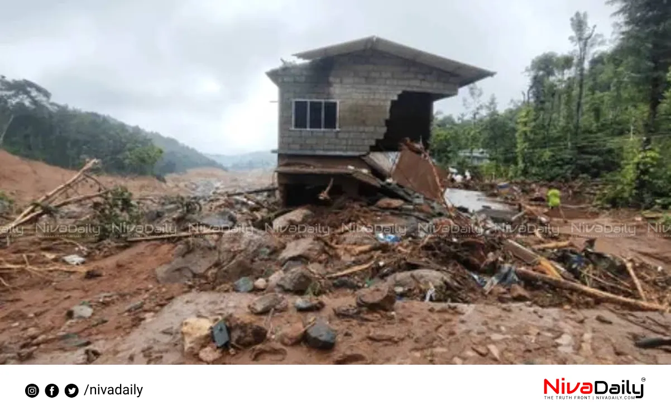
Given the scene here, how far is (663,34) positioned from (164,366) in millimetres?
21912

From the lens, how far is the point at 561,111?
2489cm

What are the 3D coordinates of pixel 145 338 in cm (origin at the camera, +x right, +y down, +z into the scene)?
(-192, 132, 390)

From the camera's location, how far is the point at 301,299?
14.1ft

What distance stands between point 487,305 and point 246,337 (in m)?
2.73

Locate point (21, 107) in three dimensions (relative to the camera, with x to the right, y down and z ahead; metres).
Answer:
(-20.65, -6.57, 25.34)

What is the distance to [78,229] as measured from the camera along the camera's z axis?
861cm

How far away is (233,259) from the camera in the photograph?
20.1 ft

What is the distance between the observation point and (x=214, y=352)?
11.1 feet

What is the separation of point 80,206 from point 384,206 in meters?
10.8

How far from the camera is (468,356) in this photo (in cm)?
333

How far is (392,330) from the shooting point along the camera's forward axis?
3.72 m

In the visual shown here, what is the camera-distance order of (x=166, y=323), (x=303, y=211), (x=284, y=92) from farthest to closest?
(x=284, y=92) > (x=303, y=211) > (x=166, y=323)

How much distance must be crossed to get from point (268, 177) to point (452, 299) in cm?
3797

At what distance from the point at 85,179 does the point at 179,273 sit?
13.6 feet

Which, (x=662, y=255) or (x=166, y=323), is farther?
(x=662, y=255)

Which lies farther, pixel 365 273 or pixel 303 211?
pixel 303 211

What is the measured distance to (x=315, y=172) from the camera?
1038 centimetres

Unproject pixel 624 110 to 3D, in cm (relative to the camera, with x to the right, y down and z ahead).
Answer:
(1494, -502, 1994)

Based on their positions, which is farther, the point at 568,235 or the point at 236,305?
the point at 568,235

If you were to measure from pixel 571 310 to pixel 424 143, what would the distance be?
9.23 metres

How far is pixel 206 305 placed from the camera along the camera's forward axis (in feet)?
15.3

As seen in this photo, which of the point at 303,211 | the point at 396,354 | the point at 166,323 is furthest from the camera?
the point at 303,211
